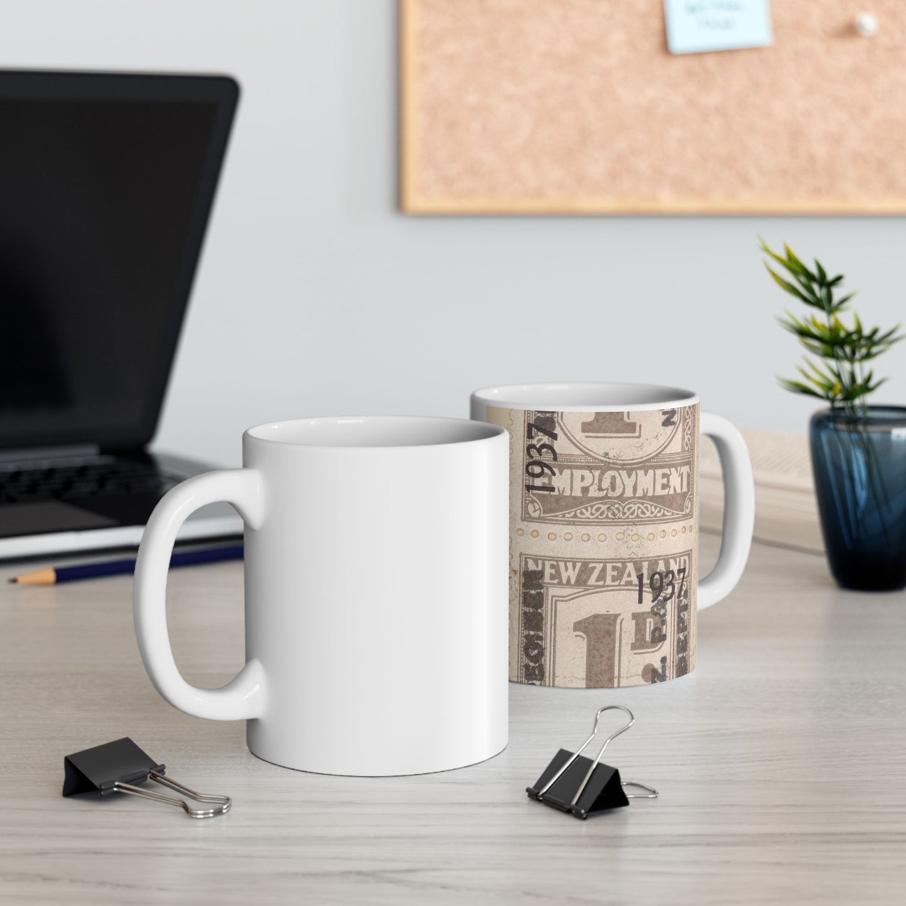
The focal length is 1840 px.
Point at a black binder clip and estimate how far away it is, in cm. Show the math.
Location: (130, 773)
Edge pixels: (64, 758), (231, 804)
Size in pixels = √((231 - 64)² + (804 - 758)²) = 173 px
True size ≈ 5.0 cm
Depth = focal length · true size / size in pixels = 1840 · 5.0 / 173 = 53.2 cm
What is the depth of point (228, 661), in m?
0.666
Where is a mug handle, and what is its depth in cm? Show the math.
Location: (156, 595)
Edge pixels: (192, 479), (194, 715)
Size in pixels = √((194 - 192)² + (715 - 479)²) = 236 px
True size ≈ 6.8 cm
Depth = focal length · true size / size in pixels = 1840 · 6.8 / 236 = 53.0 cm
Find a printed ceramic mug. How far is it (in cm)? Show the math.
Location: (354, 594)
Edge pixels: (346, 773), (362, 419)
Size in pixels = √((362 - 346)² + (773 - 419)²) = 354 px
True size ≈ 10.3 cm
Depth = focal length · true size / size in pixels = 1840 · 10.3 / 354 = 53.5 cm
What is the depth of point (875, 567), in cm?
77.7
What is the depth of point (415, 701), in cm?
53.6
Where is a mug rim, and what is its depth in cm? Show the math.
Location: (373, 421)
Edge pixels: (242, 433), (506, 431)
Size in pixels = √((506 - 242)² + (433 - 431)²) = 264 px
True size ≈ 8.4 cm
Depth = focal length · true size / size in pixels = 1840 · 8.4 / 264 = 58.5 cm
